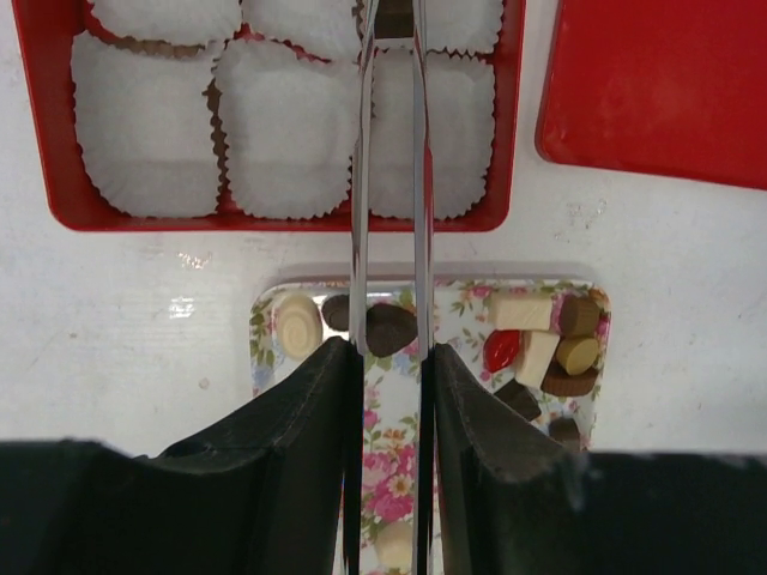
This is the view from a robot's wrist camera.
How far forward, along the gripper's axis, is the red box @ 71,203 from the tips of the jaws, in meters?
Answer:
0.090
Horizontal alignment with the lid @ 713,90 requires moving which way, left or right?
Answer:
right
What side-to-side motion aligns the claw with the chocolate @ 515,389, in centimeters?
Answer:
right 7.1
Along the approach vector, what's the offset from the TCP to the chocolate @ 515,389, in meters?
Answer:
0.078
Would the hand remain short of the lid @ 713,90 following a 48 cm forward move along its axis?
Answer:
no
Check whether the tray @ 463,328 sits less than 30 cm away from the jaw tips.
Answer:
yes
